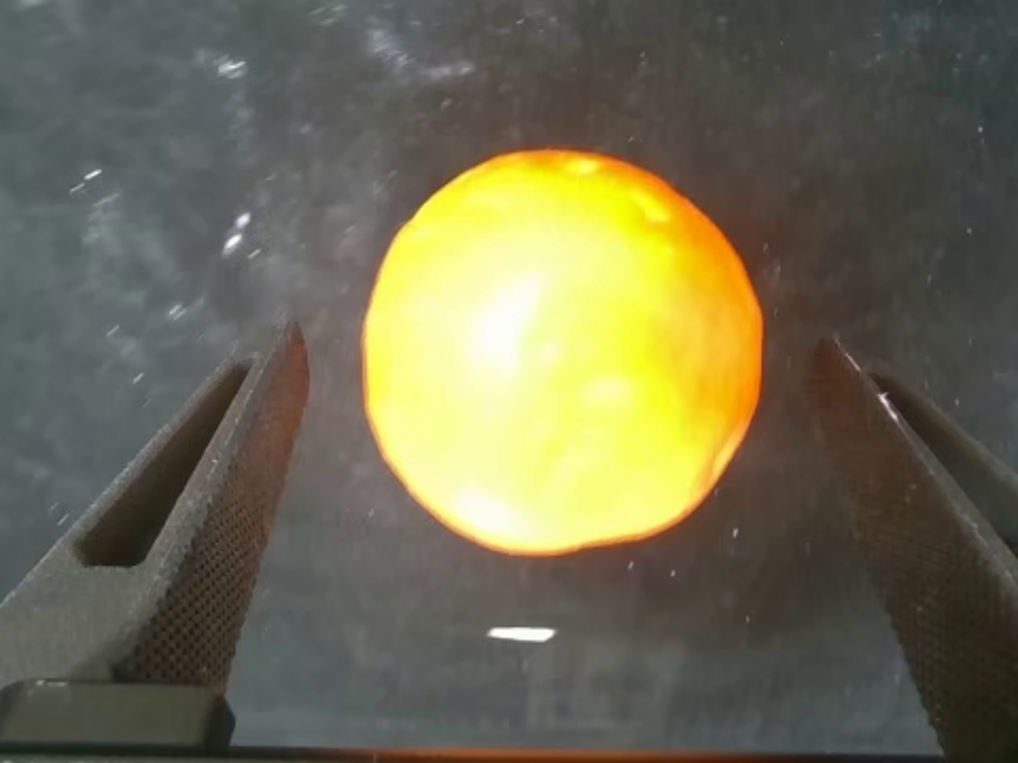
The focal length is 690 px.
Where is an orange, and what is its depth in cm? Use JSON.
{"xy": [563, 327], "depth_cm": 9.7}
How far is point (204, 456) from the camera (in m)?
0.096
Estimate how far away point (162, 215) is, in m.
0.151
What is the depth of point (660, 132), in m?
0.143
